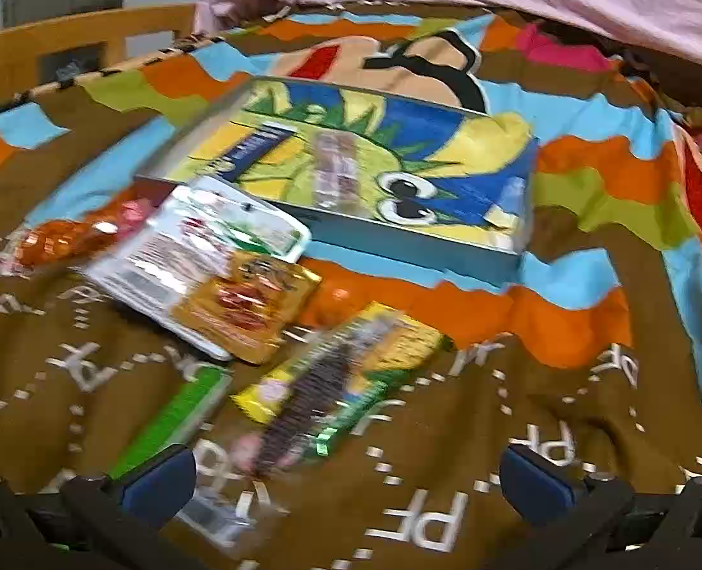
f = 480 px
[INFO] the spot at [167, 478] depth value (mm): 101
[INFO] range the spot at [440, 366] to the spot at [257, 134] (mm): 361
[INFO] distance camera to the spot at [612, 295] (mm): 273
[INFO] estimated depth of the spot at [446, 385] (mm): 236
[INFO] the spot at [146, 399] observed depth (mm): 214
